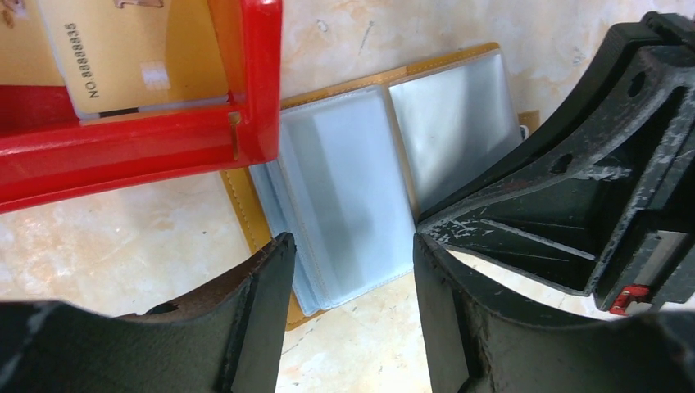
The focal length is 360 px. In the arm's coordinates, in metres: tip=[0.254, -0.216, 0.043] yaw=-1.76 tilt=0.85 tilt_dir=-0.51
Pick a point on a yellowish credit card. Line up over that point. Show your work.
Yellowish credit card: pixel (136, 51)
Going straight down, the gripper lands at: (339, 234)
Error right in the image ≈ -0.081 m
Error up in the image ≈ 0.074 m
Image right, in the arm's axes = (cos(yaw), sin(yaw)) = (cos(-1.76), sin(-1.76)) = (-0.188, -0.982)
Image up, in the arm's axes = (-sin(yaw), cos(yaw)) = (0.982, -0.188)
Move = error right × image right + error up × image up = -0.081 × (-0.188, -0.982) + 0.074 × (0.982, -0.188) = (0.088, 0.066) m
New position = tip + move = (0.254, -0.216) + (0.088, 0.066) = (0.342, -0.150) m
Distance to move = √(0.088² + 0.066²) = 0.110 m
Already lined up (within 0.02 m)? 0.110 ≥ 0.02, so no
